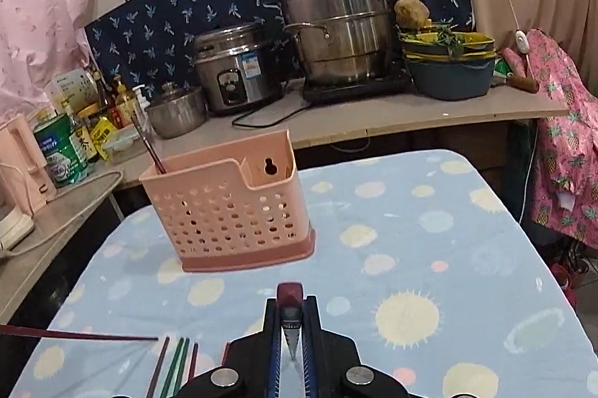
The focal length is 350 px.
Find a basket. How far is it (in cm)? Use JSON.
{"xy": [229, 204], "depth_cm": 38.8}
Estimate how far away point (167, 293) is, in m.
0.430
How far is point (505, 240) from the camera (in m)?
0.348
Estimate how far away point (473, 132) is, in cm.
72.8
